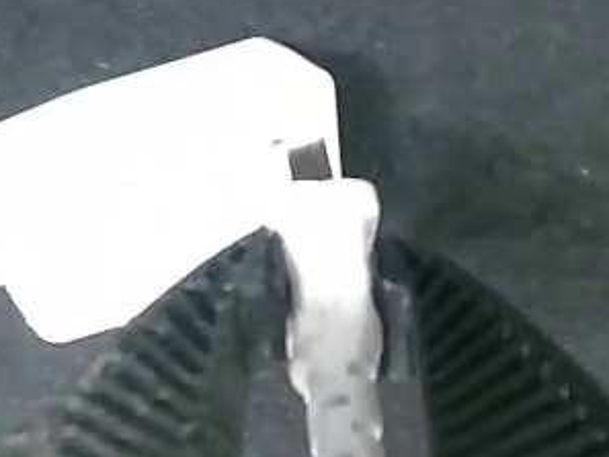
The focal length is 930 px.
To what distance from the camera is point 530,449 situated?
92 millimetres

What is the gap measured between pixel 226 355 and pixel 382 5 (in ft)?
0.184

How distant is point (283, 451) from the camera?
0.625ft

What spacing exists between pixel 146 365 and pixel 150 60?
5.7cm

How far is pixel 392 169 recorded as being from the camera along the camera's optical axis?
14.8 centimetres

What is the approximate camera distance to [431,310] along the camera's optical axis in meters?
0.117

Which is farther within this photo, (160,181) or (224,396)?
(160,181)

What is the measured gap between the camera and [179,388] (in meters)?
0.102

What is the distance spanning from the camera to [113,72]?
147 millimetres

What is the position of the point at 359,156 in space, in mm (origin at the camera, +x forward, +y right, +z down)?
(148, 9, -11)

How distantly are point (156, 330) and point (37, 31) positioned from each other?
0.059 metres

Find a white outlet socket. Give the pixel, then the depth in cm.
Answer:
[140,199], 14.2 cm

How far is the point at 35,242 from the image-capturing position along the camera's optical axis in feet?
0.474

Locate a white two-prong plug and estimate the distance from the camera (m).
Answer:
[337, 326], 0.127 m

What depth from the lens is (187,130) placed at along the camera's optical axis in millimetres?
140

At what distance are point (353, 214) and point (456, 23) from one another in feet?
0.104

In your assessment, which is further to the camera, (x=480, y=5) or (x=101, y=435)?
(x=480, y=5)

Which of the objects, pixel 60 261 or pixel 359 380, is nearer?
pixel 359 380

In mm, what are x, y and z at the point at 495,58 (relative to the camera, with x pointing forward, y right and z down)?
(134, 28, -25)
